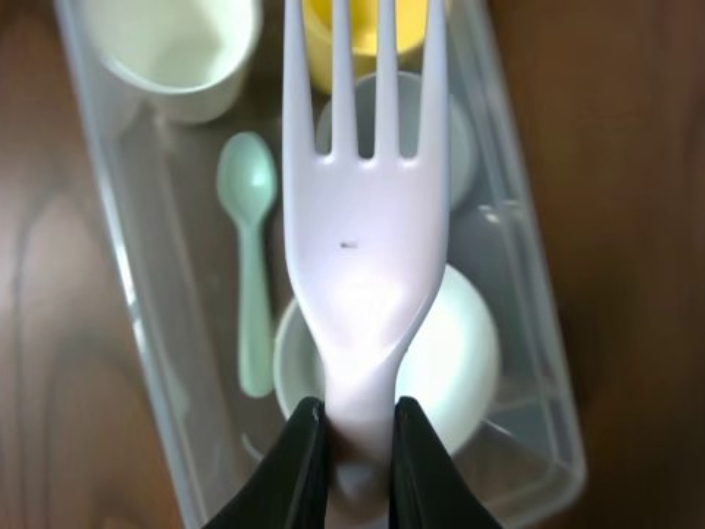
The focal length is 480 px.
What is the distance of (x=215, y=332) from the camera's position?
0.30 metres

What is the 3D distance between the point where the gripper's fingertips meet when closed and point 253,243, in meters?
0.21

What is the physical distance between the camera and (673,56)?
14.26 inches

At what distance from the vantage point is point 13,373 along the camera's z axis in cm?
27.6

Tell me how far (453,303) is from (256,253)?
12.3 centimetres

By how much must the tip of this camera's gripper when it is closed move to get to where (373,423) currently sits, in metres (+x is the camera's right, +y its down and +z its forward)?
(0.004, -0.006, -0.010)

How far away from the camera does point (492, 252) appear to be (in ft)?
1.09

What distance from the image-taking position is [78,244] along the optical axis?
0.28 metres

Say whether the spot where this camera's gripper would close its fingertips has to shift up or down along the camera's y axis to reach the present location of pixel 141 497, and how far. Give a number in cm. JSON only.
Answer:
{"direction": "down", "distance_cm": 10.7}

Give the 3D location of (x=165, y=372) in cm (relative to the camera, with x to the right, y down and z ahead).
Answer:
(-11.4, 6.6, 29.1)

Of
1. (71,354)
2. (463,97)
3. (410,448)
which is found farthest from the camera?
(463,97)

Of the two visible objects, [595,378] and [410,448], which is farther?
[595,378]

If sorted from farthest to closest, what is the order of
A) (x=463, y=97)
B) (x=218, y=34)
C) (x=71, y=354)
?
(x=463, y=97) > (x=71, y=354) > (x=218, y=34)

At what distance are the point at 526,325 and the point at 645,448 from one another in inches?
5.29

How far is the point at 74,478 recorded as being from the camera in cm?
28.1

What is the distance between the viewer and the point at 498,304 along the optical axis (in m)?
0.33

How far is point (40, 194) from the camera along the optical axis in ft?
0.92

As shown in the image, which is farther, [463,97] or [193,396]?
[463,97]

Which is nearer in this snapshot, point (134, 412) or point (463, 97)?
point (134, 412)

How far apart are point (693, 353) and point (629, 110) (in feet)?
0.63

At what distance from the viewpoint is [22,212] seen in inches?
10.98

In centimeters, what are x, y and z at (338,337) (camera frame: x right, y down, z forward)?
(-0.3, 1.3, 8.7)

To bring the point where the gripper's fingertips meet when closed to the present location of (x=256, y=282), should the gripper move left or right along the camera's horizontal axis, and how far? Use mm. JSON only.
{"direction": "left", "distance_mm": 59}

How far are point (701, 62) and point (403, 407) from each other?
0.43 m

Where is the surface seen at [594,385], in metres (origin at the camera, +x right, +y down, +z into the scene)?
(0.176, 0.088, 0.344)

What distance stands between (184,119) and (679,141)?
0.36 meters

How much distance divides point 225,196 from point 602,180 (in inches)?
10.62
